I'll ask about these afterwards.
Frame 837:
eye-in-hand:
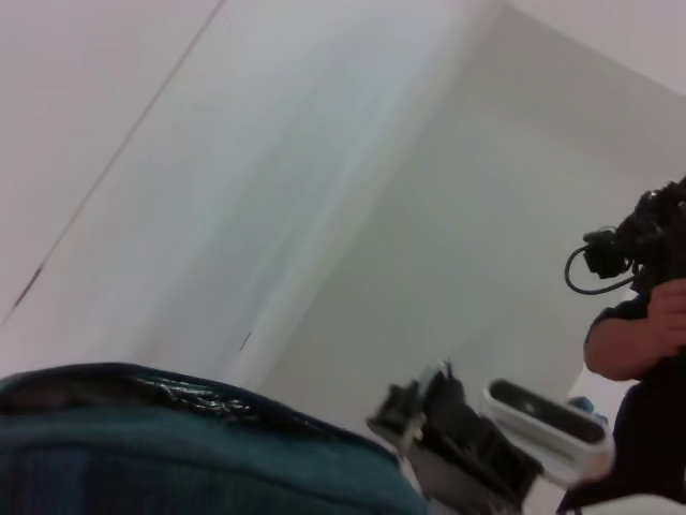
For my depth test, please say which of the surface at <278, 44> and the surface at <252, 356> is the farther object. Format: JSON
{"result": "surface at <252, 356>"}

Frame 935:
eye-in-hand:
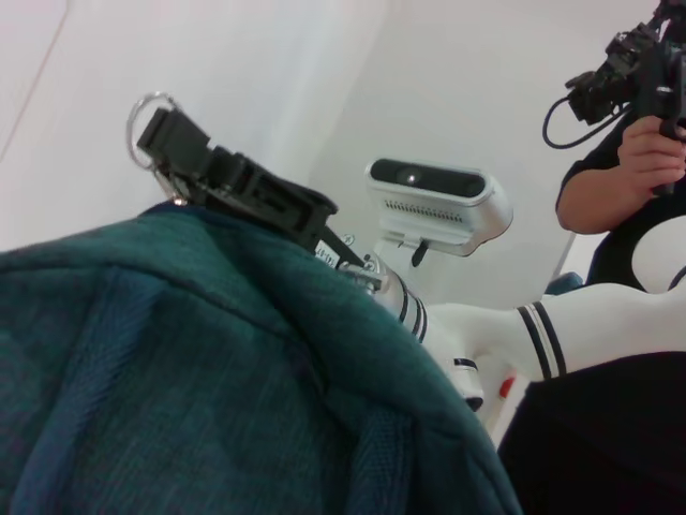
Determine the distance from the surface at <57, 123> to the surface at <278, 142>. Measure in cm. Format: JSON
{"result_cm": 60.4}

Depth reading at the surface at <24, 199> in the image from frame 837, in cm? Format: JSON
{"result_cm": 52.3}

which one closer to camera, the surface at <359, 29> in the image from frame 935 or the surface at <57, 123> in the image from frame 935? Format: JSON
{"result": "surface at <57, 123> in the image from frame 935"}

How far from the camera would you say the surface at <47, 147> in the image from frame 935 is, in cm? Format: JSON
{"result_cm": 62.5}

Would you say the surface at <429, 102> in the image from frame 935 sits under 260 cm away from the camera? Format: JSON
{"result": true}

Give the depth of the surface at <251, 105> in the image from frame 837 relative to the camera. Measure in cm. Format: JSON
{"result_cm": 75.1}

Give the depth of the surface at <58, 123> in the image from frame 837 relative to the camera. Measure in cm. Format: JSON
{"result_cm": 50.9}

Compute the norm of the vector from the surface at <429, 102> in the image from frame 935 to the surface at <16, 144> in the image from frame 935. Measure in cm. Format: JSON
{"result_cm": 106.7}

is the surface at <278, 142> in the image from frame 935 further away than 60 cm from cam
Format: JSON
{"result": true}

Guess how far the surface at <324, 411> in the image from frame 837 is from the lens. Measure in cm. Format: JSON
{"result_cm": 147.1}

